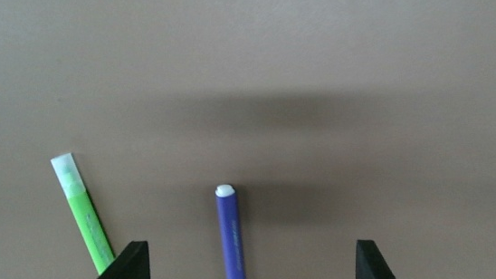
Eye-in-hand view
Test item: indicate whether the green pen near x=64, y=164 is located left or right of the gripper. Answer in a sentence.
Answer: To grasp the green pen near x=64, y=164, the jaws have to slide left.
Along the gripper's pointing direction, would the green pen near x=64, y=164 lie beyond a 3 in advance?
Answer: Yes.
